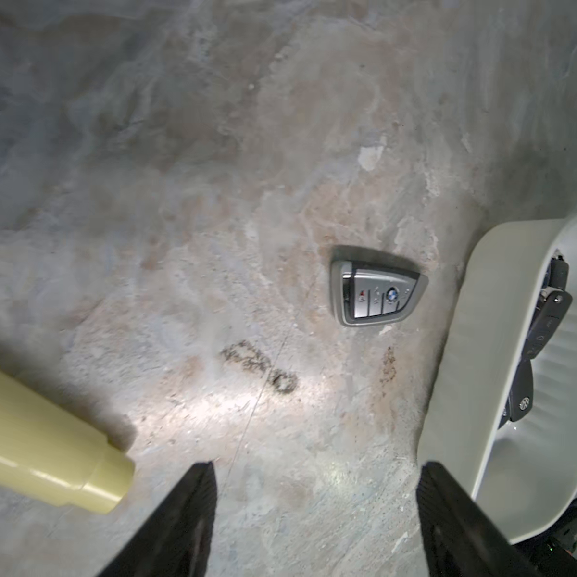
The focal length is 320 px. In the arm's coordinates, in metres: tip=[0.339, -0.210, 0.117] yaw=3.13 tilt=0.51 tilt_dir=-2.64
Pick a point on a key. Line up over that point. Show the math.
Key: at (377, 292)
Going straight down, the gripper lands at: (233, 346)
Offset right in the picture ≈ 0.093 m
Offset up in the picture ≈ 0.023 m
Picture right, in the arm's axes = (cos(yaw), sin(yaw)) = (cos(3.13), sin(3.13)) = (-1.000, 0.012)
Picture up, in the arm's axes = (-sin(yaw), cos(yaw)) = (-0.012, -1.000)
Move = offset right × picture right + offset up × picture up = 0.093 × (-1.000, 0.012) + 0.023 × (-0.012, -1.000) = (-0.093, -0.022) m
New position = tip + move = (0.339, -0.210) + (-0.093, -0.022) = (0.246, -0.232) m
Distance to move = √((-0.093)² + (-0.022)²) = 0.096 m
Lined up before the move (within 0.02 m)? 0.096 ≥ 0.02, so no
